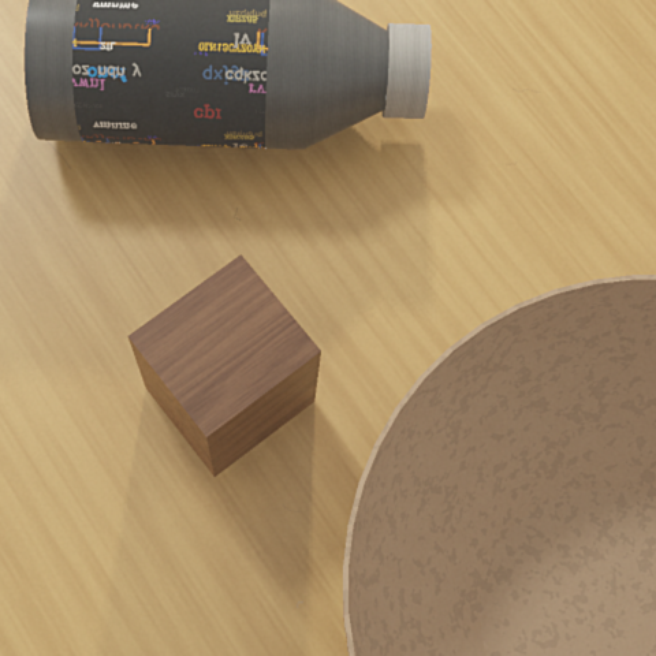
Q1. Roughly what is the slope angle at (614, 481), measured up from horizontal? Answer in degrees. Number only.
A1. 36

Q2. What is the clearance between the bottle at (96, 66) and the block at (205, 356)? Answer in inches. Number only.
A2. 2.0

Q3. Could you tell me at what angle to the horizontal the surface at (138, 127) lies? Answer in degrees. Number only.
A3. 81

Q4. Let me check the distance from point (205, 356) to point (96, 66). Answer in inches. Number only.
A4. 4.0

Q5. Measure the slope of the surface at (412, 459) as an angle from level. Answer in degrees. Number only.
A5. 59

